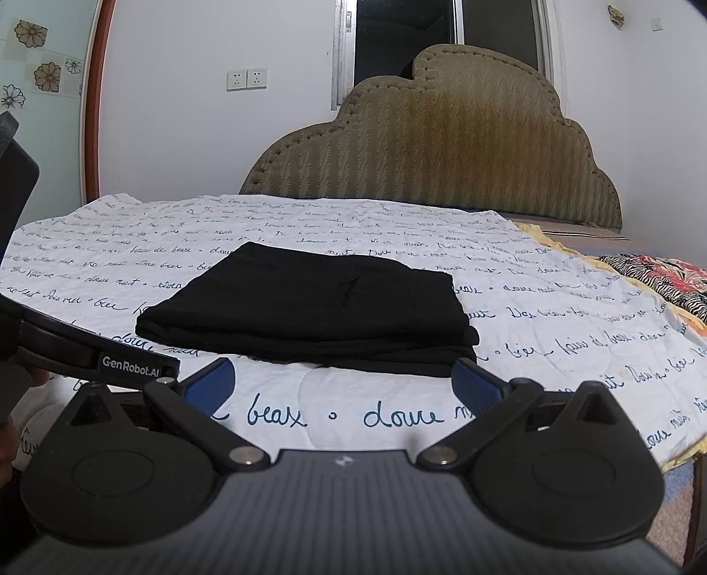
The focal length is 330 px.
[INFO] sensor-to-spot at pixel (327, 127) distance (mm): 1267
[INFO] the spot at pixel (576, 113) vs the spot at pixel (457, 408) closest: spot at pixel (457, 408)
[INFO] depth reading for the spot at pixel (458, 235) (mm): 774
